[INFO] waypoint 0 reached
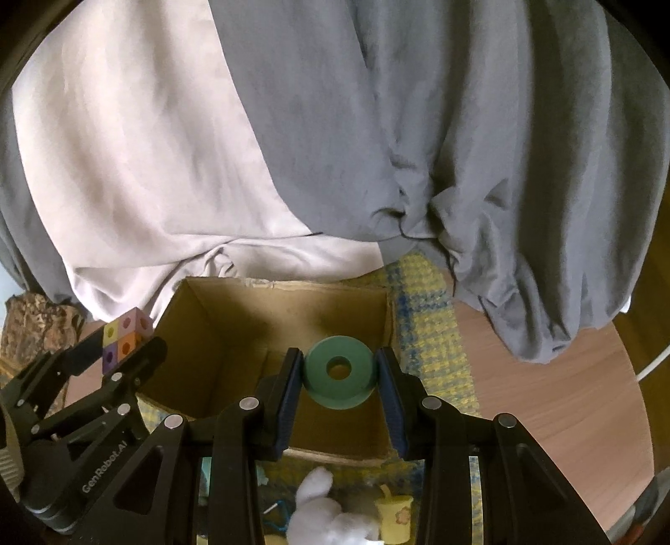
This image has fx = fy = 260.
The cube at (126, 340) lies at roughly 12.1 centimetres from the camera.
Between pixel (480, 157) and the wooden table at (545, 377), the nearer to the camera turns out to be pixel (480, 157).
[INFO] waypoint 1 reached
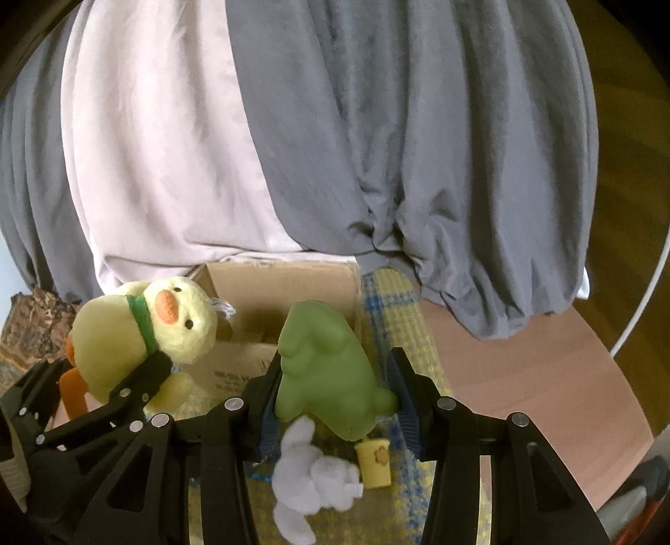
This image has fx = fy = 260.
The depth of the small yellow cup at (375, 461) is 23.4 centimetres.
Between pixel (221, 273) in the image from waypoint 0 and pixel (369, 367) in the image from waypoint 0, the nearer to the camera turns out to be pixel (369, 367) in the image from waypoint 0.
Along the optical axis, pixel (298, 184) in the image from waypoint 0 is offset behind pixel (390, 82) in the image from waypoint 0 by 13.9 centimetres.
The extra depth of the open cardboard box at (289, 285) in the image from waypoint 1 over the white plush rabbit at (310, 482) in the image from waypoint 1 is 16.0 centimetres.
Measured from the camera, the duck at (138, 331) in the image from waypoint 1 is 11.4 centimetres away.
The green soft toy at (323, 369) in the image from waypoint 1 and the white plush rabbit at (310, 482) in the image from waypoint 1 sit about 19.8 centimetres from each other.
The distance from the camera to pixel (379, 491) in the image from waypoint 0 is 22.6 centimetres.
